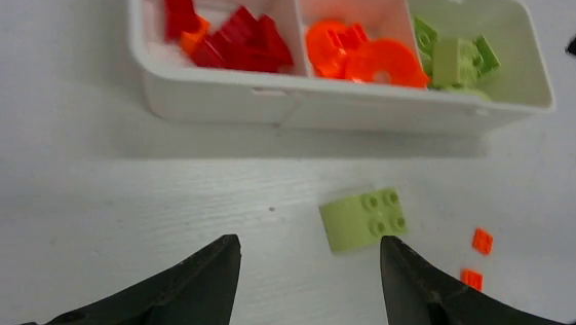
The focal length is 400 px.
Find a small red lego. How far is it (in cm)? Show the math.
Position in the image: (181, 19)
Edge pixels: (164, 12), (194, 10)
Apparent size = sqrt((194 - 164)^2 + (12 - 10)^2) = 30 px
Physical size: about 1.6 cm
Depth = focal length * physical size / apparent size = 400 * 1.6 / 30 = 21.3 cm
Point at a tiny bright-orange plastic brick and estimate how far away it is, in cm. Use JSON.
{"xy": [473, 276], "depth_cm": 29.6}
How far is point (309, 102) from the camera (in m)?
0.218
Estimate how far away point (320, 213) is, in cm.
25.5
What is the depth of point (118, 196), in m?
0.204
